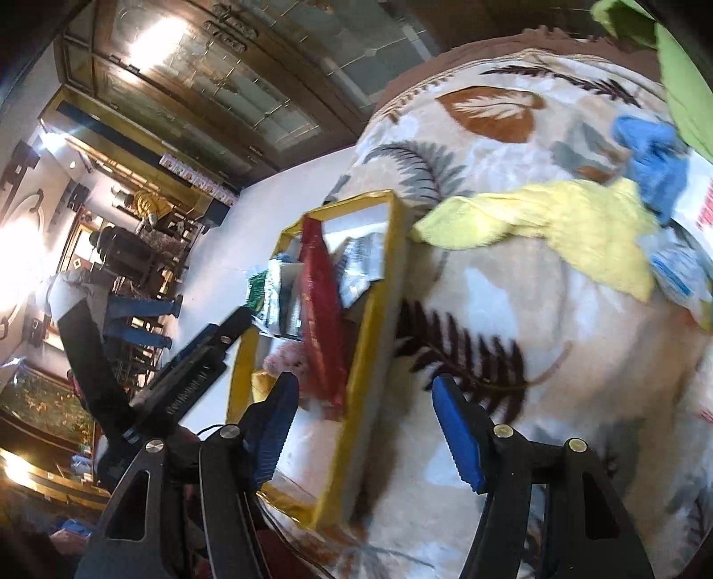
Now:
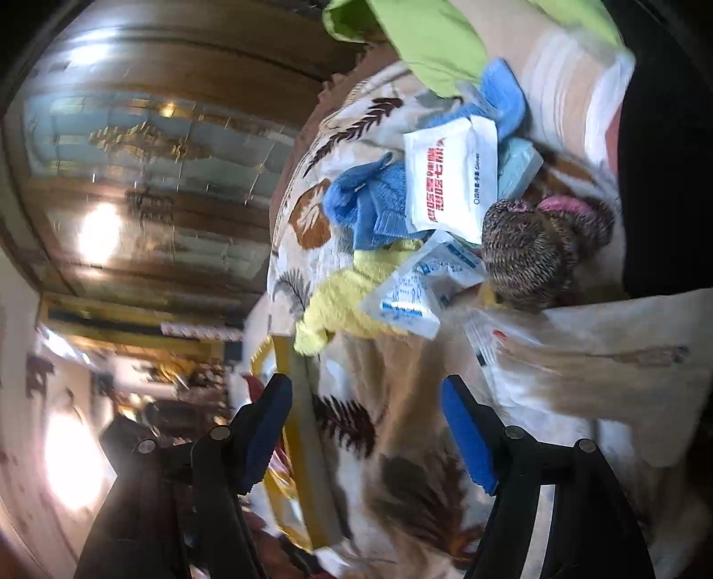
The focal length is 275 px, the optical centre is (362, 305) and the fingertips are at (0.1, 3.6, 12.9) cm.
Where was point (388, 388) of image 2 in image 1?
[568, 347]
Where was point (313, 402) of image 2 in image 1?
[404, 311]
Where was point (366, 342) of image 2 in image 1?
[564, 278]
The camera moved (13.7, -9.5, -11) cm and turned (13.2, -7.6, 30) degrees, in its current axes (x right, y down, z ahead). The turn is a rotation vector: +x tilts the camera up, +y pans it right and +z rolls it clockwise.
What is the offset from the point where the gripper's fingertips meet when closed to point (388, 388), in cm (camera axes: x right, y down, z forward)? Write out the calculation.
Match in image 1: (568, 347)
Lens distortion: too large to triangulate
Depth by eye ≈ 23.4 cm
Right of the camera ≈ 2.3 cm
Down from the camera ≈ 7.3 cm
Offset = (right, down, depth) − fingertips = (2.3, 7.3, 23.4) − (0.1, 3.6, 12.9) = (2.2, 3.7, 10.5) cm
Between the fingers? no
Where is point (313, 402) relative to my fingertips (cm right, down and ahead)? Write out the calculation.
Match in image 1: (404, 311)
Lens distortion: small
Corrected for the turn = (404, 311) rotated by (-13.2, 7.6, -30) degrees = (456, 341)
Parallax in x = 456 − 313 = 143 px
Pixels from centre = 456 − 362 = 94 px
Depth = (focal length × move right − pixels from centre × move ahead) ÷ parallax = (275 × 13.7 − 94 × (-11)) ÷ 143 = (3767.5 − (-1034)) ÷ 143 = 4801.5 ÷ 143 = 33.6 cm
Right of the camera ≈ -6.3 cm
Down from the camera ≈ 12.6 cm
Offset = (right, down, depth) − fingertips = (-6.3, 12.6, 33.6) − (0.1, 3.6, 12.9) = (-6.4, 9.0, 20.7) cm
Between the fingers? no
